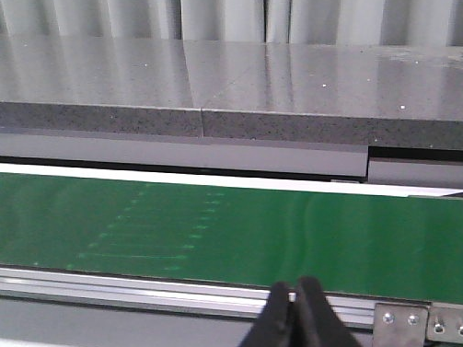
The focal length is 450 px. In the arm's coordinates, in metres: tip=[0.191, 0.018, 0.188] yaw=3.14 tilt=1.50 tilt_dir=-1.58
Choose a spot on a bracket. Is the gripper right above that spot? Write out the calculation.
Bracket: at (399, 323)
Going straight down, the gripper lands: below the picture
Error right in the picture ~ 0.070 m
Error up in the picture ~ 0.142 m
Picture right, in the arm's axes = (cos(yaw), sin(yaw)) = (cos(3.14), sin(3.14)) = (-1.000, 0.002)
Picture up, in the arm's axes = (-sin(yaw), cos(yaw)) = (-0.002, -1.000)
Move = error right * picture right + error up * picture up = 0.070 * (-1.000, 0.002) + 0.142 * (-0.002, -1.000) = (-0.070, -0.142) m
New position = tip + move = (0.191, 0.018) + (-0.070, -0.142) = (0.121, -0.124) m
Distance to move = sqrt((-0.070)**2 + (-0.142)**2) = 0.158 m
Lined up (within 0.02 m)? 0.158 >= 0.02, so no
